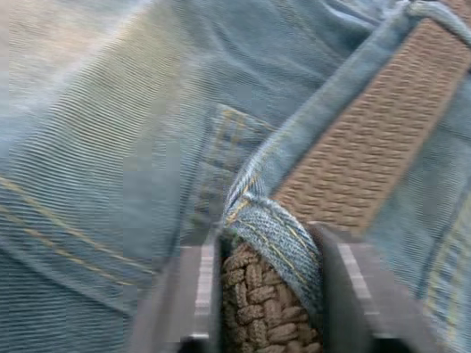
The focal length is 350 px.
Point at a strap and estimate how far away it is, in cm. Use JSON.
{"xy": [341, 183], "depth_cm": 10.7}
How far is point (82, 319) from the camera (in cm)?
8.3
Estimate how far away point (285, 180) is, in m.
0.103
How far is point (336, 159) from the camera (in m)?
0.111
